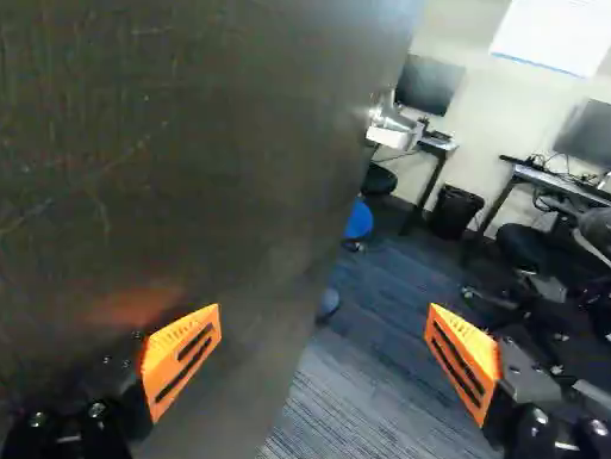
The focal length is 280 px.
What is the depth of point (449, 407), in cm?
118.3
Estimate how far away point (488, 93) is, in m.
2.226
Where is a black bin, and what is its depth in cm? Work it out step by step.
Pixel: (454, 212)
Edges: (445, 238), (464, 189)
Span in pixels = sqrt((464 - 445)^2 + (238 - 189)^2) = 53 px
True span ≈ 45.0 cm
Depth = focal length * true span / span in pixels = 280 * 45.0 / 53 = 237.7 cm
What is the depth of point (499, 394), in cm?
11.2
